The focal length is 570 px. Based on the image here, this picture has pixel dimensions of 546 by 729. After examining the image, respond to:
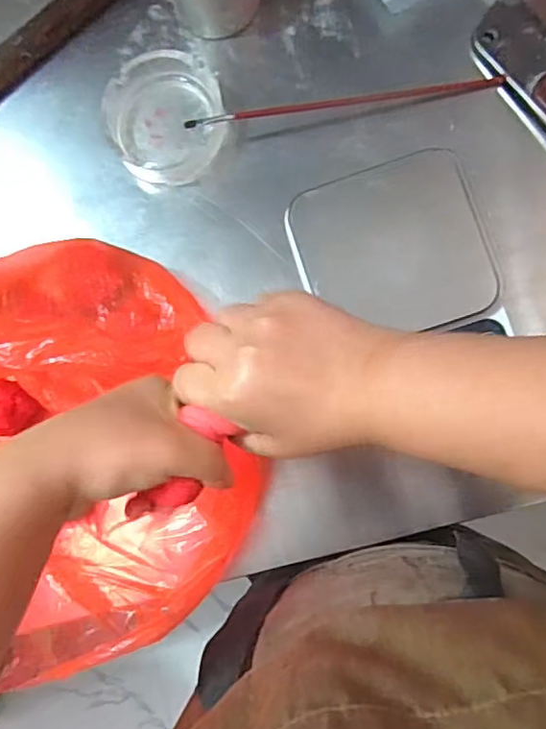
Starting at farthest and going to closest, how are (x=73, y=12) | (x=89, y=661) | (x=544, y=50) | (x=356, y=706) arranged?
(x=73, y=12), (x=544, y=50), (x=89, y=661), (x=356, y=706)

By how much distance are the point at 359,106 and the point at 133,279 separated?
9.67 inches

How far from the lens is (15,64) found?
1.820 feet

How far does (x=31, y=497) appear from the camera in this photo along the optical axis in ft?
0.823

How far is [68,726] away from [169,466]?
143.3 centimetres

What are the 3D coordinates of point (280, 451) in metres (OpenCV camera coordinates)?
(0.004, 0.047, 0.305)

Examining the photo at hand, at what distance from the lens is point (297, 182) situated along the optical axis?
1.708 ft

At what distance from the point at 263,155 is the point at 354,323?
0.291m

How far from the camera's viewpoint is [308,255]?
1.558 feet

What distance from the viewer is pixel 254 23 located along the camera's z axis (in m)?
0.556

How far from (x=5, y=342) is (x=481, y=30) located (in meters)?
0.466

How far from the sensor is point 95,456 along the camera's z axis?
26.7cm

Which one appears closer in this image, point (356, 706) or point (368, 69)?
point (356, 706)

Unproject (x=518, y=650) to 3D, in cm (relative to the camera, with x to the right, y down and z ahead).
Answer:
(8.4, 9.8, 18.9)

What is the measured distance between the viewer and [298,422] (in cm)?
28.5

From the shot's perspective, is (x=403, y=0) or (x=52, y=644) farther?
(x=403, y=0)

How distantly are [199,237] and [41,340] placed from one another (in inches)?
7.95

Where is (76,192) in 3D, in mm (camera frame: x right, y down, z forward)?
(-187, -162, 561)

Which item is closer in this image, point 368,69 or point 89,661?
point 89,661

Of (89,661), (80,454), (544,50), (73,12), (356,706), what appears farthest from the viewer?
(73,12)

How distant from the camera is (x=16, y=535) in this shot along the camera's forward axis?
0.245 meters

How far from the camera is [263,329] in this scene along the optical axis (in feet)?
0.933

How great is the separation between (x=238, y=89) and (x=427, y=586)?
1.477 feet
